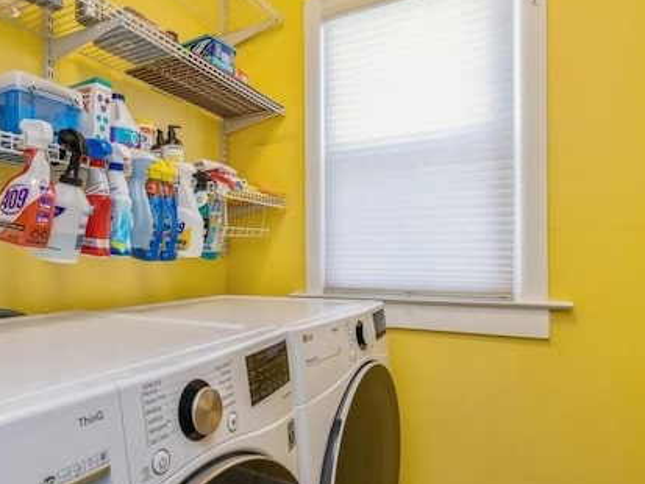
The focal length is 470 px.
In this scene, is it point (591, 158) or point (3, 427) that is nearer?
point (3, 427)

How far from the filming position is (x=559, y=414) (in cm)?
149

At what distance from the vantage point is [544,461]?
4.91 ft

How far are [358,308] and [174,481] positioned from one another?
84 cm

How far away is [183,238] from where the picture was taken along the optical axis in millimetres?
1299

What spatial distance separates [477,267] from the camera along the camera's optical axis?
5.29 ft

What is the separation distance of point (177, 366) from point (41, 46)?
3.66 feet

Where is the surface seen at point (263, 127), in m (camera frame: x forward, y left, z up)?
(1.97, 0.26, 0.47)

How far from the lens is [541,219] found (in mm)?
1537

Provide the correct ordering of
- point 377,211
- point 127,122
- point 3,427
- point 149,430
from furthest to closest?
point 377,211
point 127,122
point 149,430
point 3,427

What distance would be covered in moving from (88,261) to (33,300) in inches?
8.6

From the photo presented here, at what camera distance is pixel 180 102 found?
1.78 metres

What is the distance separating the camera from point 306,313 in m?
1.20

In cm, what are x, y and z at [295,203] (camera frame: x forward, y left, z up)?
(189, 11, 15)

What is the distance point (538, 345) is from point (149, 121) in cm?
145

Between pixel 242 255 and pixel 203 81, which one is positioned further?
pixel 242 255

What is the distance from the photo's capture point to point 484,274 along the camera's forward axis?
160 cm

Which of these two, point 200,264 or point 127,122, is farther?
point 200,264

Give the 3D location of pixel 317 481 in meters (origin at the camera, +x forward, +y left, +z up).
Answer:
(0.88, 0.01, -0.46)

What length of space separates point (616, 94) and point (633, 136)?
0.13 meters

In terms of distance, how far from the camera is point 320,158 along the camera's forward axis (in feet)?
6.07

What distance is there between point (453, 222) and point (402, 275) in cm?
25

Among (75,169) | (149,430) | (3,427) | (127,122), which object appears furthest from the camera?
(127,122)
